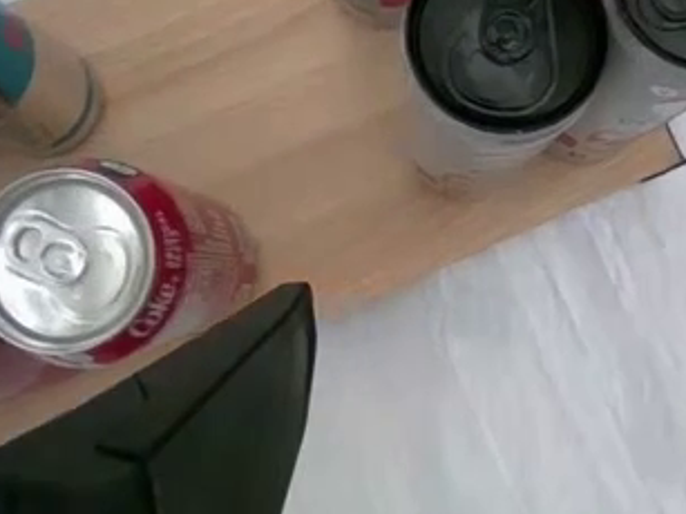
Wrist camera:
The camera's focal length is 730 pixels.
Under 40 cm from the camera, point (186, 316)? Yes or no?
yes
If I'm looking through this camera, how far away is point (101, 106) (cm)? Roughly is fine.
35 cm
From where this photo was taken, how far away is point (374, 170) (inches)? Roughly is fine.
13 in
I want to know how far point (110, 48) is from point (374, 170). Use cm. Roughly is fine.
14 cm
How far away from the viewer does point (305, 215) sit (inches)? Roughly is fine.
13 in
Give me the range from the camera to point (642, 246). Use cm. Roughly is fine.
37 cm
